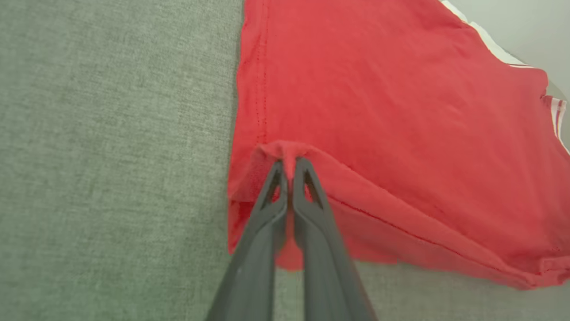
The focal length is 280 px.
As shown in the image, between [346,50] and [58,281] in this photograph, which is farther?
[346,50]

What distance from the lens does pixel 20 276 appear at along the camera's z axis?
0.312 feet

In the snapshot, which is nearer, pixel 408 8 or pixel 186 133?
pixel 186 133

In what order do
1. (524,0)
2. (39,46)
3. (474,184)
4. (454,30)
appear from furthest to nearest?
(524,0) > (454,30) > (474,184) > (39,46)

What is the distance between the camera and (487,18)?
566 millimetres

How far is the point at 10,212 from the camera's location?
0.099m

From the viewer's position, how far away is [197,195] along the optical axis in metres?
0.127

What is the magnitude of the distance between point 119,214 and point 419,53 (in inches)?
10.70

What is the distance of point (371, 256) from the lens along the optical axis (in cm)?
15.9

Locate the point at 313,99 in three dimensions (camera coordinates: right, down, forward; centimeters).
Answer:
(1.9, -3.9, 18.0)

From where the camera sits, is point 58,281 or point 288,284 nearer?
point 58,281

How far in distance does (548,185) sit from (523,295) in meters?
0.147

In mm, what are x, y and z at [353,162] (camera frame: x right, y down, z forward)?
(44, 1, 176)

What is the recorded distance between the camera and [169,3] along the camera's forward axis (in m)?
0.158

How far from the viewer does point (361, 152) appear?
0.181 meters

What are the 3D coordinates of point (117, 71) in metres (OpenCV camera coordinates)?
(-0.079, -0.042, 0.131)

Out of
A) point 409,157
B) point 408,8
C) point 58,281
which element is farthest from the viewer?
point 408,8

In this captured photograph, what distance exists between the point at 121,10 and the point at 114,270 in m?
0.128

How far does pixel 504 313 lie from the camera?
190 millimetres

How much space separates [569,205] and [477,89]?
16.8 cm

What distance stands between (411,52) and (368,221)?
7.25 inches

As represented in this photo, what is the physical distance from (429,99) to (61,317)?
27.1 cm

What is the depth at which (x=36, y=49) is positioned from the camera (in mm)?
119
